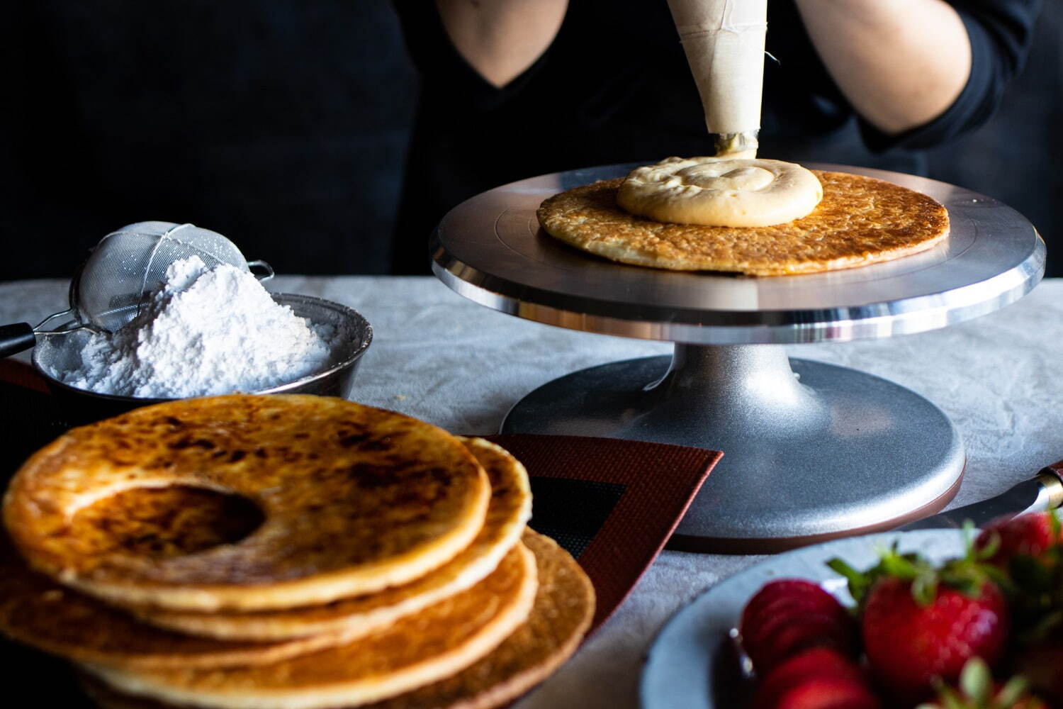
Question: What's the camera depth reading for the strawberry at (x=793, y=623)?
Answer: 0.545 m

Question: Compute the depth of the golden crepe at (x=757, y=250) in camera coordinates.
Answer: 0.690 m

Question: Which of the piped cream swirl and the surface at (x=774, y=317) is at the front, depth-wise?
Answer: the surface at (x=774, y=317)

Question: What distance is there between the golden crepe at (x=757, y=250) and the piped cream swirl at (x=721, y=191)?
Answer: 0.058 m

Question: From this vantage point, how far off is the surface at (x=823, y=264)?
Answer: 0.673 m

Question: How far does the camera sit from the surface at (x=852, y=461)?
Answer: 0.731 m

